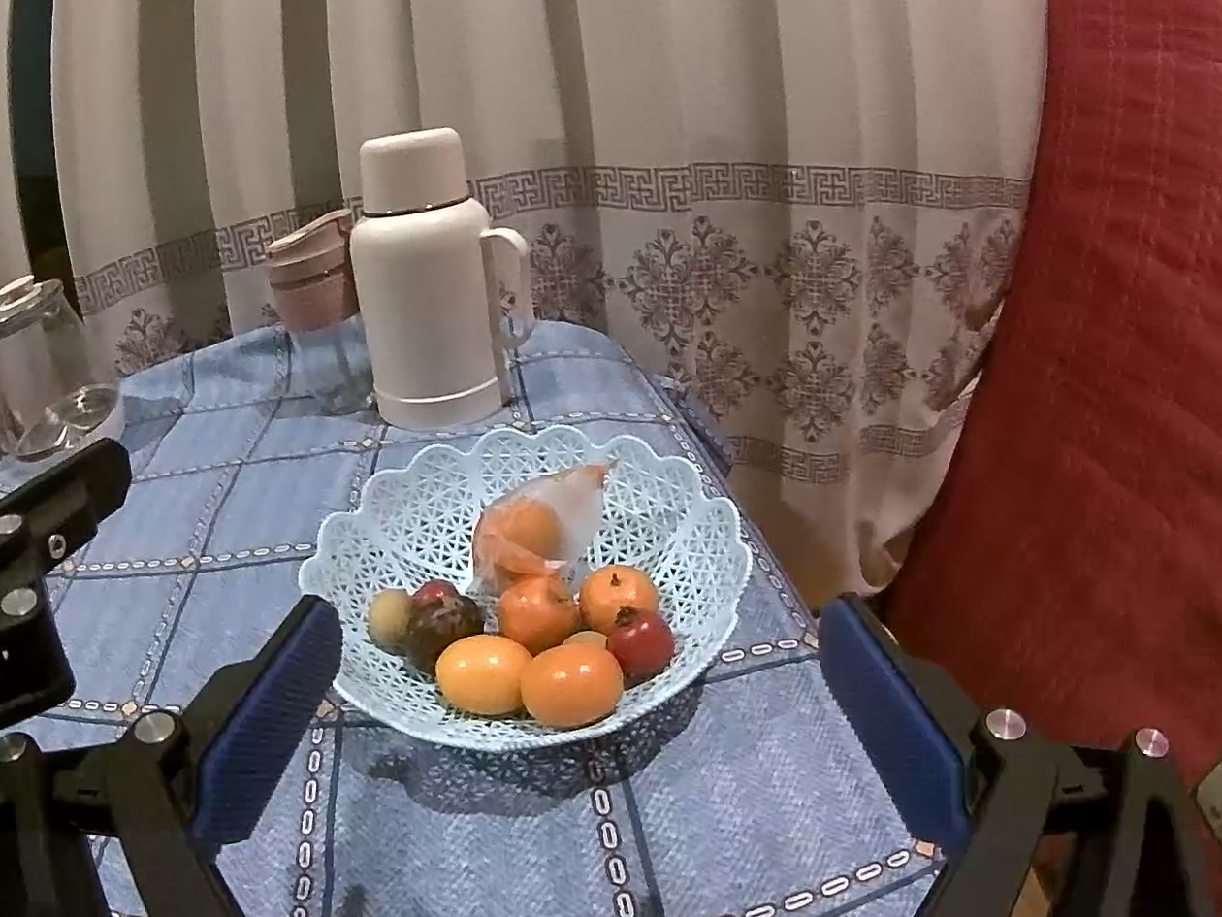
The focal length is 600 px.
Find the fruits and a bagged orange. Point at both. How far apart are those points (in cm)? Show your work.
Fruits: pixel (529, 638), depth: about 26.2 cm
Bagged orange: pixel (533, 532), depth: about 28.7 cm
Offset in the image plane: about 4.6 cm
Depth offset = 28.7 - 26.2 = 2.5 cm
Straight-line distance = sqrt(offset in the image plane^2 + depth offset^2) = sqrt(4.6^2 + 2.5^2) = 5.2 cm
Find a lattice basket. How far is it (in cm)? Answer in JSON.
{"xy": [708, 537], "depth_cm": 29.9}
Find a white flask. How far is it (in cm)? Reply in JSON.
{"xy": [427, 284], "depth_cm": 44.7}
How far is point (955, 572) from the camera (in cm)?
90.4
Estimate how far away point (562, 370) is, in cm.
58.1
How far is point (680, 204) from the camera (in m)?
0.611
